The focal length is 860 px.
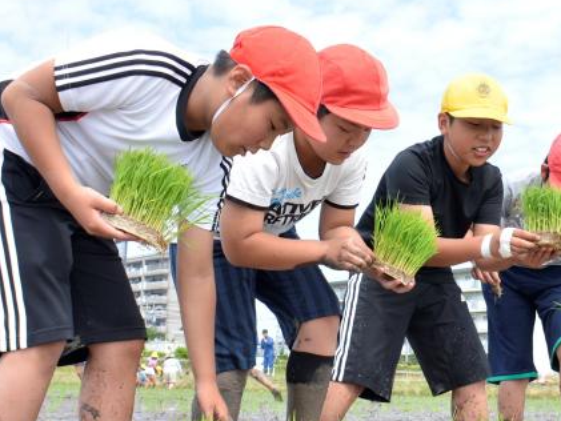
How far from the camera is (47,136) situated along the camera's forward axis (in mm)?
2915

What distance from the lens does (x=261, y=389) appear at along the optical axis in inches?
681

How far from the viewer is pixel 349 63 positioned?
336 cm

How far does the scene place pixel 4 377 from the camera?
287cm

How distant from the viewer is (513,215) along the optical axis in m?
4.94

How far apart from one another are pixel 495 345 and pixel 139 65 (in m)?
3.04

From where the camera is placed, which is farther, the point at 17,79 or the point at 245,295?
the point at 245,295

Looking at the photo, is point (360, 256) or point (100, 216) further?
point (360, 256)

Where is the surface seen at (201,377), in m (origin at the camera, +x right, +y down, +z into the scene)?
(-0.29, 0.62, 3.22)

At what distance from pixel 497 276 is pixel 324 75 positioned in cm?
186

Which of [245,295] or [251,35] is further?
[245,295]

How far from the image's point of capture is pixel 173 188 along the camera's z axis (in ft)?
9.86

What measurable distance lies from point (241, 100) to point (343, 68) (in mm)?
677

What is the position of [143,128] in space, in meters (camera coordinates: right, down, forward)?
(-0.48, -0.29, 3.07)

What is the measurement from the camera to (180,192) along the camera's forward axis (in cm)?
304

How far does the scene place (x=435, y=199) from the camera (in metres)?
4.17

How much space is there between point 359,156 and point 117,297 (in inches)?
47.2

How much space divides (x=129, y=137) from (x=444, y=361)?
2051mm

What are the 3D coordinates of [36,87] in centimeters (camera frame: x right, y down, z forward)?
(-80, -41, 294)

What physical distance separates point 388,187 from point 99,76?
1.64m

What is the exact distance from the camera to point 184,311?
3340 millimetres
